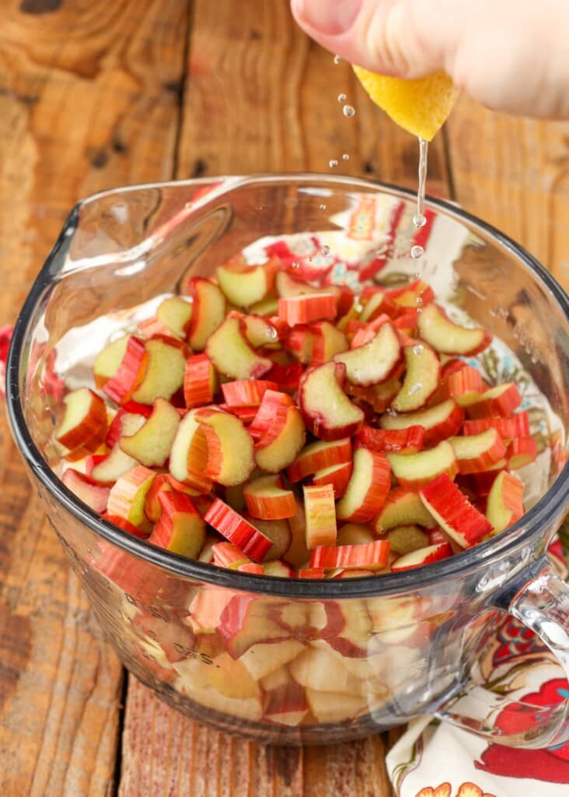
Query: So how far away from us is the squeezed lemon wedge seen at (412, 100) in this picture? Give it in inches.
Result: 19.1 in.
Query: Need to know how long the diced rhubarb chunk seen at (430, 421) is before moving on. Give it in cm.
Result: 2.8 cm.
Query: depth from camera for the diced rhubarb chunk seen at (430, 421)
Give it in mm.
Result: 534 mm.
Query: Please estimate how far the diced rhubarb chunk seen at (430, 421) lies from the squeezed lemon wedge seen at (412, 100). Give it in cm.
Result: 11.2 cm.
